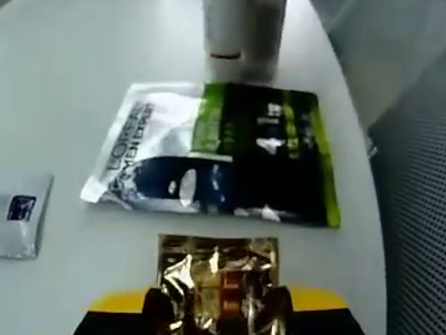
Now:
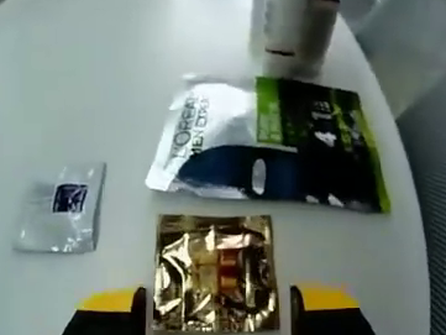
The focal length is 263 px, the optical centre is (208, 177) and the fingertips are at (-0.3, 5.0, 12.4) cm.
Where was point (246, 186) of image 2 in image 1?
[175, 197]
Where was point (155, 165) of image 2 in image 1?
[91, 177]
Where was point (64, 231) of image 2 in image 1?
[16, 239]
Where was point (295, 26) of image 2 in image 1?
[235, 27]
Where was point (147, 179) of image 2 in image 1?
[83, 191]
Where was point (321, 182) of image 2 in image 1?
[257, 192]
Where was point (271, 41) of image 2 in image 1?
[213, 45]
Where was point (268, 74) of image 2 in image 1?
[216, 80]
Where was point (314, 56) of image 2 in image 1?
[265, 57]
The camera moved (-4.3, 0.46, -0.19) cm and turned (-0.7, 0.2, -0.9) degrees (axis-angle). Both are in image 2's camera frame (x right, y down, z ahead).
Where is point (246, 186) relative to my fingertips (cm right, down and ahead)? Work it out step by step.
Same point in image 1: (175, 197)
Lens distortion: small
With the camera's turn undone = (175, 197) rotated by (0.7, -0.2, 0.9) degrees = (174, 193)
Disparity in x = 174 - 246 = -72 px
Pixels from centre = 174 - 208 = -34 px
Depth = (focal length × move right - pixels from centre × move ahead) / disparity = (263 × (-4.3) - (-34) × (-0.19)) / (-72) = (-1130.9 - 6.46) / (-72) = -1137.36 / (-72) = 15.8 cm
Right of the camera = (x - centre x) × depth / focal length = (246 - 208) × 15.8 / 263 = 2.3 cm
Down from the camera = (y - centre y) × depth / focal length = (186 - 177) × 15.8 / 263 = 0.5 cm
Offset = (right, down, depth) - fingertips = (2.3, 0.5, 15.8) - (-0.3, 5.0, 12.4) = (2.6, -4.5, 3.4) cm
Would closing now pinch that exact spot? no
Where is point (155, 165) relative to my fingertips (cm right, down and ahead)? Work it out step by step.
Same point in image 1: (91, 177)
Lens distortion: too large to triangulate
Estimated depth ≈ 16.2 cm
Right of the camera = (x - centre x) × depth / focal length = (155 - 208) × 16.2 / 263 = -3.3 cm
Down from the camera = (y - centre y) × depth / focal length = (165 - 177) × 16.2 / 263 = -0.7 cm
Offset = (right, down, depth) - fingertips = (-3.3, -0.7, 16.2) - (-0.3, 5.0, 12.4) = (-3.0, -5.7, 3.8) cm
Would closing now pinch that exact spot? no
